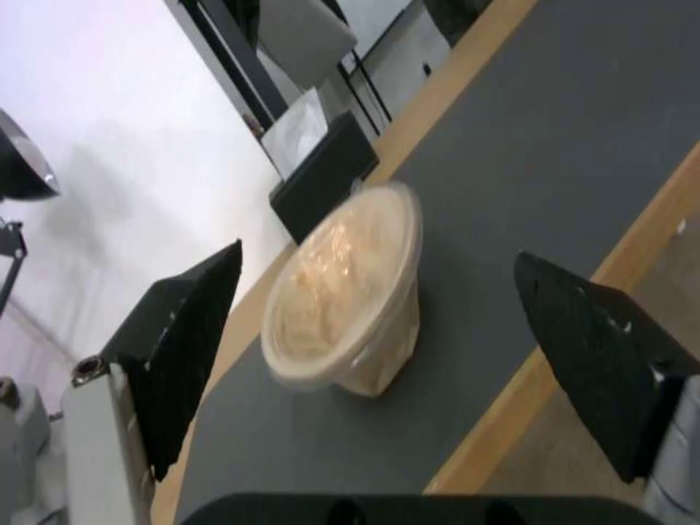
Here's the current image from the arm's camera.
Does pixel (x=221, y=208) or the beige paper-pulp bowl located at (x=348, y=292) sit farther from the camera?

pixel (x=221, y=208)

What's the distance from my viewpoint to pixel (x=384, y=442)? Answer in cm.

24.1 cm

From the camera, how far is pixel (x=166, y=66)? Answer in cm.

69.4 cm

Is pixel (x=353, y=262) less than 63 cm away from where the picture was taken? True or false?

true

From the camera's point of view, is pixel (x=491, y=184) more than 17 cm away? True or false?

true

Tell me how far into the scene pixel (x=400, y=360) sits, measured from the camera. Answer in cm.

25.8 cm

